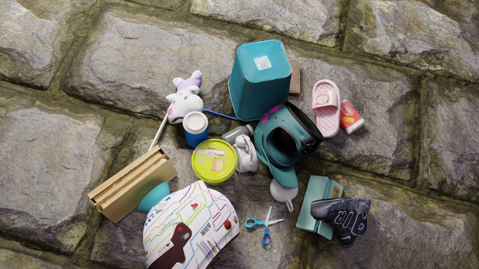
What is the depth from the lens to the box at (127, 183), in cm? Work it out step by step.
Opposite edges: (99, 210), (169, 158)
Physical size across the line of sight ≈ 27.1 cm
Apparent size = sqrt((169 - 99)^2 + (210 - 158)^2) = 87 px
Focal length ≈ 340 px
Distance from the camera = focal length * physical size / apparent size = 340 * 27.1 / 87 = 105.9 cm
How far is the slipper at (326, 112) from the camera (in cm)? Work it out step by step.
Opposite edges: (326, 79), (326, 138)
Physical size across the line of sight ≈ 21.0 cm
Apparent size = 138 - 79 = 59 px
Distance from the camera = focal length * physical size / apparent size = 340 * 21.0 / 59 = 121.0 cm
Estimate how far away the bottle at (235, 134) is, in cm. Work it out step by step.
Opposite edges: (223, 140), (251, 126)
Physical size across the line of sight ≈ 10.8 cm
Apparent size = sqrt((251 - 223)^2 + (140 - 126)^2) = 31 px
Distance from the camera = focal length * physical size / apparent size = 340 * 10.8 / 31 = 118.5 cm
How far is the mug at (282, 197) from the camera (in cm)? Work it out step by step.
Opposite edges: (270, 184), (297, 194)
Physical size across the line of sight ≈ 9.2 cm
Apparent size = sqrt((297 - 270)^2 + (194 - 184)^2) = 29 px
Distance from the camera = focal length * physical size / apparent size = 340 * 9.2 / 29 = 107.9 cm
